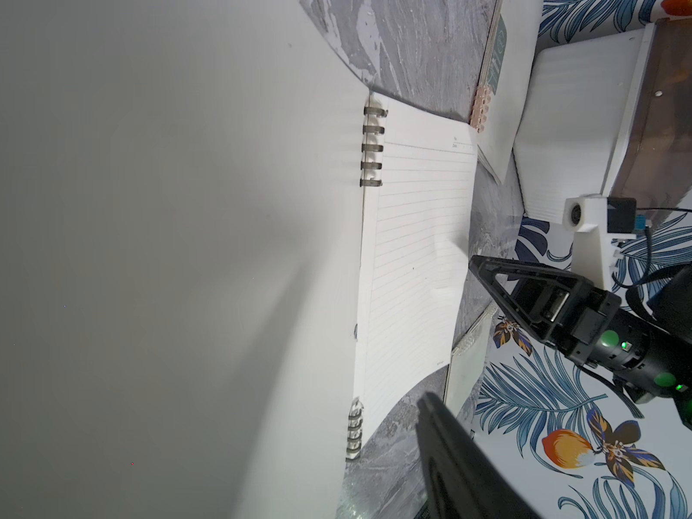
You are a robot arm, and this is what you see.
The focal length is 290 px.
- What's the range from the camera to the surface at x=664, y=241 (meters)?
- 0.573 meters
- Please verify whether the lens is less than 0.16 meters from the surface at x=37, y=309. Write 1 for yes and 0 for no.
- 1
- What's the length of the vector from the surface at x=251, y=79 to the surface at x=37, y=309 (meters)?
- 0.100 meters
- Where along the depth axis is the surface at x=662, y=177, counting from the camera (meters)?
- 0.388 meters
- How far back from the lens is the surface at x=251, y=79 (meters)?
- 0.114 meters
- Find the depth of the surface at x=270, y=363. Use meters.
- 0.161 meters
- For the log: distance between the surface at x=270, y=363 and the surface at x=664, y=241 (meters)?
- 0.800 meters
